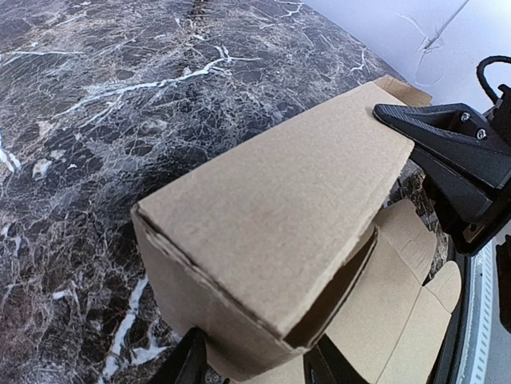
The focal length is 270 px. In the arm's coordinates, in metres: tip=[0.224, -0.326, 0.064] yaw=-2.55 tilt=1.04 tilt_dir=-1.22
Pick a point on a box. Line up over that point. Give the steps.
Box: pixel (247, 240)
Going straight down, the gripper lands at: (217, 342)
Gap right in the image ≈ -0.019 m (as if seen from straight overhead; perspective puts the point's pixel right of the landing spot)
Gap up in the image ≈ 0.020 m
Image right, in the arm's axes = (cos(yaw), sin(yaw)) = (cos(-2.55), sin(-2.55)) = (-0.830, -0.558)
Image up, in the arm's axes = (-sin(yaw), cos(yaw)) = (0.558, -0.830)
Move = gap right × image right + gap up × image up = -0.019 × (-0.830, -0.558) + 0.020 × (0.558, -0.830) = (0.027, -0.006) m
Goal = tip + move = (0.224, -0.326) + (0.027, -0.006) = (0.251, -0.332) m
Distance to move = √(0.027² + (-0.006)²) = 0.028 m
Lined up before moving (within 0.02 m)? 0.028 ≥ 0.02, so no
